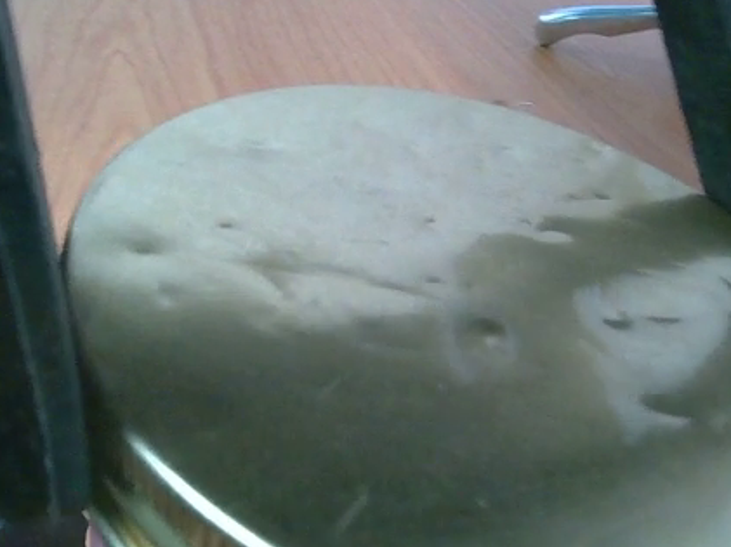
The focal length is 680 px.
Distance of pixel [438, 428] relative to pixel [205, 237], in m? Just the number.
0.029
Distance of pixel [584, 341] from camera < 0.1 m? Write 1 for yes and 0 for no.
1
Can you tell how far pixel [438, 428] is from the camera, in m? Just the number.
0.051
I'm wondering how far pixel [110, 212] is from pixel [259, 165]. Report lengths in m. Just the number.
0.018
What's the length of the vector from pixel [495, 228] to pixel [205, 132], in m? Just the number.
0.035
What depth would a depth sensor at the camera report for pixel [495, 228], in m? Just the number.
0.075
